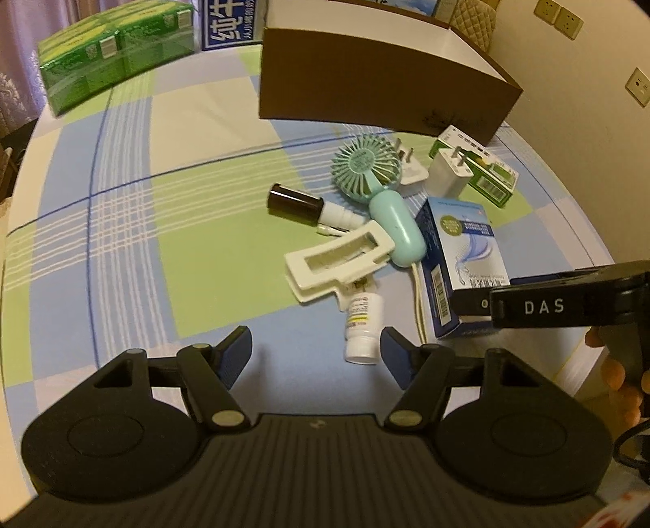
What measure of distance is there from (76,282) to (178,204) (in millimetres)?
121

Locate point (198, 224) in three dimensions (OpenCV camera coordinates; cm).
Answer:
(-10.4, -3.0, 25.0)

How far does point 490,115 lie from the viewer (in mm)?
337

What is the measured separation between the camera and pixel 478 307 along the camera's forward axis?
0.565ft

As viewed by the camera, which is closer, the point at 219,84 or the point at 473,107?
the point at 473,107

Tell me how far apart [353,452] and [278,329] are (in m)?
0.170

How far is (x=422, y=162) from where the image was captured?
0.344m

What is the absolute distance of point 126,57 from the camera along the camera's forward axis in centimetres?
31.6

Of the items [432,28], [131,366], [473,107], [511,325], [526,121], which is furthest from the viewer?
[526,121]

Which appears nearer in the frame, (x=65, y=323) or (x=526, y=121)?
(x=65, y=323)

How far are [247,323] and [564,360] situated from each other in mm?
325

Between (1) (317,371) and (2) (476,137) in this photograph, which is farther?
(2) (476,137)

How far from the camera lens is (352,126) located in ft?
1.155

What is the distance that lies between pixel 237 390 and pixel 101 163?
28.5 centimetres

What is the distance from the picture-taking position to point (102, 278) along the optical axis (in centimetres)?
20.9

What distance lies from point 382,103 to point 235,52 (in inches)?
11.53

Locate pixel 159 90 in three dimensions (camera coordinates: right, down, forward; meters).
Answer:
(-0.227, -0.241, 0.343)

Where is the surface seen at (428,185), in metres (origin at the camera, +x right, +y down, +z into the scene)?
(0.120, -0.081, 0.310)

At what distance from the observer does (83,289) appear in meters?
0.200

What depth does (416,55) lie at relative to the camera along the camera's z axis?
0.868 feet

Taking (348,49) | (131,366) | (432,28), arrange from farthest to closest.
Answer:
1. (432,28)
2. (348,49)
3. (131,366)

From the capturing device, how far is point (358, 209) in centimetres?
28.7

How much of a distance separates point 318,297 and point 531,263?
0.255 metres
